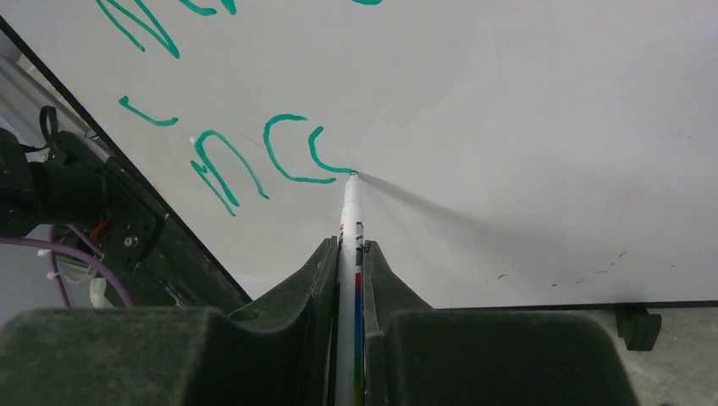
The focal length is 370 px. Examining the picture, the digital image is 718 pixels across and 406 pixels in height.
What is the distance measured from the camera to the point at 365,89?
6.29 inches

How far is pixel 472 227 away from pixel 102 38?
0.202 m

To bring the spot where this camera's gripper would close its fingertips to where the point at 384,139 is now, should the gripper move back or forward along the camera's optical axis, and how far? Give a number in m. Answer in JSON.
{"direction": "forward", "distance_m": 0.026}

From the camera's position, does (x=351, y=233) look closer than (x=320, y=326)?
No

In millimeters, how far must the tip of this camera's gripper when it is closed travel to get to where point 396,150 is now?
56

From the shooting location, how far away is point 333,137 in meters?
0.180

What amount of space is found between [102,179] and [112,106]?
0.259 metres

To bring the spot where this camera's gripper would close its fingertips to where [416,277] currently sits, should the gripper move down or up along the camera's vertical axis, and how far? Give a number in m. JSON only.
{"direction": "down", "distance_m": 0.031}

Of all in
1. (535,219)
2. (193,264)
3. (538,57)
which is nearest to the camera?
(538,57)

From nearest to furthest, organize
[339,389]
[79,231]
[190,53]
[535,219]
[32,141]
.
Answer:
[339,389] → [190,53] → [535,219] → [79,231] → [32,141]

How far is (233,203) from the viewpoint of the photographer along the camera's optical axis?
225mm

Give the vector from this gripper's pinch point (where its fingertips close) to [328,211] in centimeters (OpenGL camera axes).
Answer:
(-1.6, 1.3, -6.5)

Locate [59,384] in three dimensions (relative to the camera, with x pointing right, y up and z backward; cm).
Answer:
(-2.5, -1.5, -2.9)

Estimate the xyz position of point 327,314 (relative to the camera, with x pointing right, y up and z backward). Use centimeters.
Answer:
(-1.0, -3.0, -9.8)

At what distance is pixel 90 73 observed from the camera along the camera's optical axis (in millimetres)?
177

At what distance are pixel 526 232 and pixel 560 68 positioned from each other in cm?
9.0

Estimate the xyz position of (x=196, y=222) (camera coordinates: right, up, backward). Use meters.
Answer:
(-0.114, -0.014, -0.245)

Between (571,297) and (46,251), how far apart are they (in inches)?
21.52

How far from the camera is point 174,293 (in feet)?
1.207

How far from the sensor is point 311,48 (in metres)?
0.152

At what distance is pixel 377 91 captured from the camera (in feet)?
0.523

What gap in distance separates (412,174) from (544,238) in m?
0.083

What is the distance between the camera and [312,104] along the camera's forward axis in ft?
0.555

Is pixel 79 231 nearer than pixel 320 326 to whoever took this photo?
No

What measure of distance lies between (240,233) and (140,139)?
0.267 ft

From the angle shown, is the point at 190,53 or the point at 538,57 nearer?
the point at 538,57

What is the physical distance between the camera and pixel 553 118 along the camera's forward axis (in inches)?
6.05
